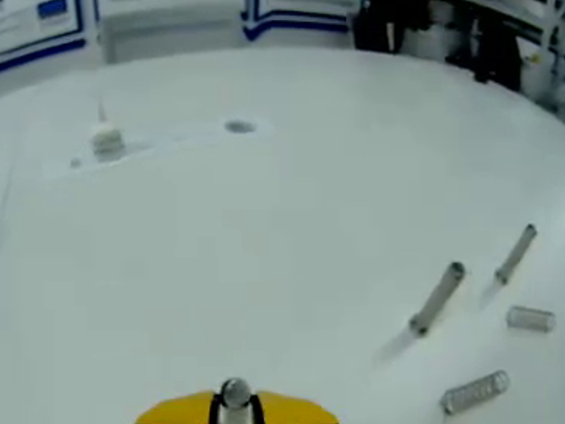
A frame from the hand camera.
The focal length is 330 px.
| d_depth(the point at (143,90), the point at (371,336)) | 35.0 centimetres. |
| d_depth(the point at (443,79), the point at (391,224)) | 68.8 centimetres. |
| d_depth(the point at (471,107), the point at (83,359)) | 58.0 centimetres. |
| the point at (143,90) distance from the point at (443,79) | 95.1 centimetres. |
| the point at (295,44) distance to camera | 223.0 centimetres. |
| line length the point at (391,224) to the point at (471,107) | 66.3 centimetres. |
